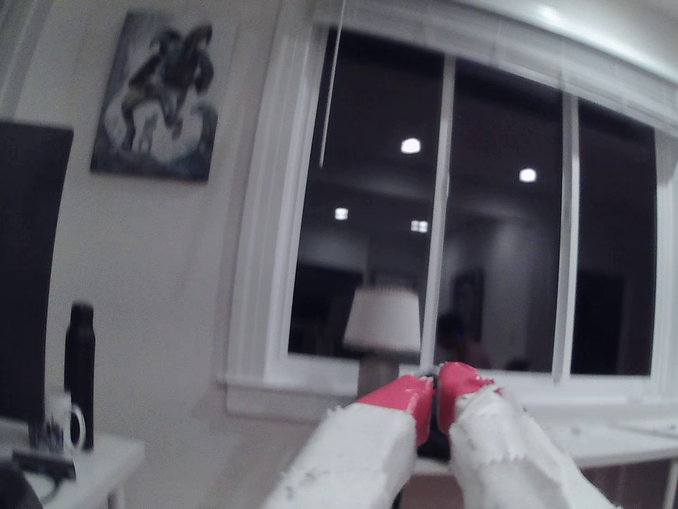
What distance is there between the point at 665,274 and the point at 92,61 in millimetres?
2332

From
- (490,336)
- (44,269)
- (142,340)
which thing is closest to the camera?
(44,269)

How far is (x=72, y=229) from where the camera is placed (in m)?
1.71

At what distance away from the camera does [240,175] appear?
1802 mm

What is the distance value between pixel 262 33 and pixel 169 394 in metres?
1.23

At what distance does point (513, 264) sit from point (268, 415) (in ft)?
3.23

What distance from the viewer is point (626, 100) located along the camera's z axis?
2005 mm

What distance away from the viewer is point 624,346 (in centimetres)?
201.3

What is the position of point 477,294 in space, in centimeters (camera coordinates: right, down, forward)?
(47.0, 13.6, 195.0)

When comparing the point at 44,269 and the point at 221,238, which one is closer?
the point at 44,269

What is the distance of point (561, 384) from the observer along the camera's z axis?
193.5 centimetres

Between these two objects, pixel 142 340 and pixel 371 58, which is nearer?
pixel 142 340

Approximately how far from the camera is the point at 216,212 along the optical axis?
178.3 centimetres

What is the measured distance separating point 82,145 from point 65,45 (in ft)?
1.36

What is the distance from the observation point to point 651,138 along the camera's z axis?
2110 mm

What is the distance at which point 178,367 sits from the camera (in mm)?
1726

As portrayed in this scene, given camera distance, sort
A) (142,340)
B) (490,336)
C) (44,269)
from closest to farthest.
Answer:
(44,269), (142,340), (490,336)

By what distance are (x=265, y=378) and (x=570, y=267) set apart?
1.15 metres

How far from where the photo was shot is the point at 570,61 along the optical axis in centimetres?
197.9

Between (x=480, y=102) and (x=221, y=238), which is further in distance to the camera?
(x=480, y=102)

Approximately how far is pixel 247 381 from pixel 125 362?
1.335 ft

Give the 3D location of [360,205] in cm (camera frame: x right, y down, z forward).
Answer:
(6.9, -16.2, 191.0)

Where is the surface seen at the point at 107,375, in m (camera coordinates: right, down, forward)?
(-0.754, 0.382, 1.691)
